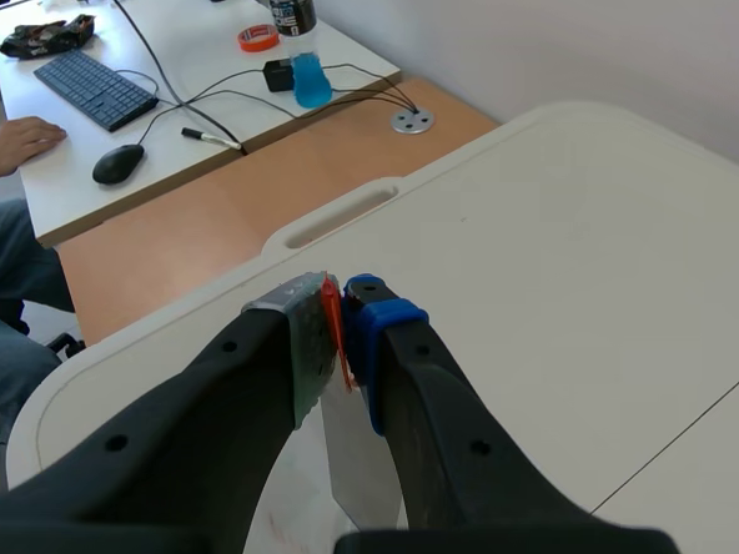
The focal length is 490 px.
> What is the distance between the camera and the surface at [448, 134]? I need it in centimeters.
The surface at [448, 134] sits about 81.5 centimeters away.
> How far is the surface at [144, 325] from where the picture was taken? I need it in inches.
Estimated at 13.7 inches.
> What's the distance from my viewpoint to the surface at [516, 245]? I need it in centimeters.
I'd say 35.3 centimeters.
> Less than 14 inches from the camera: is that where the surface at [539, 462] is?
Yes.
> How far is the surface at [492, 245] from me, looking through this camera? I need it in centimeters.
About 35.6 centimeters.
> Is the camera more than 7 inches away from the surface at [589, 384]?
Yes.
